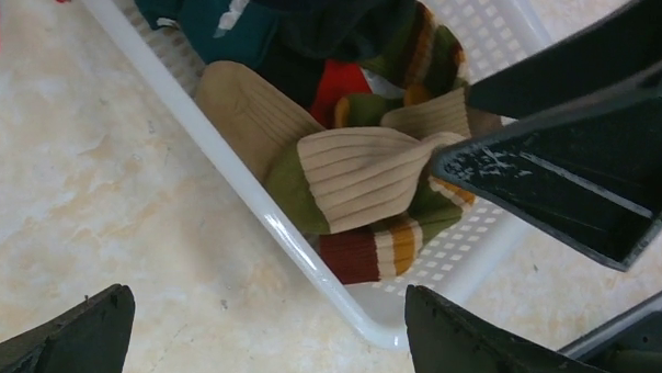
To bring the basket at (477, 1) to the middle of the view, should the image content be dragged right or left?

Left.

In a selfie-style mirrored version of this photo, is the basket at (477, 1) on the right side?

No.

